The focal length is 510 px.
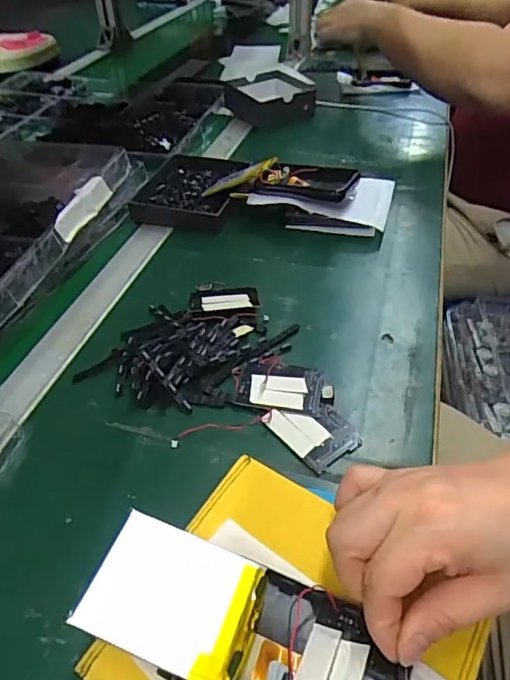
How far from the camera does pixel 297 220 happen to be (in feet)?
1.91

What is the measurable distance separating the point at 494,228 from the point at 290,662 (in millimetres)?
773

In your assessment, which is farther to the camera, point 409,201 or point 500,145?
point 500,145

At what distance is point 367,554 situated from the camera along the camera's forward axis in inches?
9.83

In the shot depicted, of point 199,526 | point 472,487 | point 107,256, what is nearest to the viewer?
point 472,487

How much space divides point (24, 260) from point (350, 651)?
39.9 centimetres

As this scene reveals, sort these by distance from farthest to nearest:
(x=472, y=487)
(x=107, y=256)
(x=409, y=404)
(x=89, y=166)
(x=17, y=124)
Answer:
(x=17, y=124) > (x=89, y=166) > (x=107, y=256) > (x=409, y=404) > (x=472, y=487)

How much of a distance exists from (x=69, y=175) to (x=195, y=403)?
15.62 inches

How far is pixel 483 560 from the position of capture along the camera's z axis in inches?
8.90

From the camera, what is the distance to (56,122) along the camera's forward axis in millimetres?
826

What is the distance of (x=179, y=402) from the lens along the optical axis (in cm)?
39.4

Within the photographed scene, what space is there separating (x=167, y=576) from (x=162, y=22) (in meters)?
2.04

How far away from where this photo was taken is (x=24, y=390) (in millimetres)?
421

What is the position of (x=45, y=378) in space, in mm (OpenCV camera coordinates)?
(-177, 33, 434)

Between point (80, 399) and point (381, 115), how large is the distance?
2.337ft

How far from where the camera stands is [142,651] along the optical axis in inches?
9.39

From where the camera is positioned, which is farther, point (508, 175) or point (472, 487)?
point (508, 175)

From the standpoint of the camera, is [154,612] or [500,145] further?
[500,145]

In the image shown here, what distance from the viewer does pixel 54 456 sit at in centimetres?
36.6

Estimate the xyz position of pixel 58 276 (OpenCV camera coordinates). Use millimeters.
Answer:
(-204, -66, 534)

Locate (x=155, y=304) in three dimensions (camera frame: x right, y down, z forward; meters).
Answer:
(-0.093, -0.034, 0.484)

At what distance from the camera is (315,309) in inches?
18.85

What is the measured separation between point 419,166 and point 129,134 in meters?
0.43
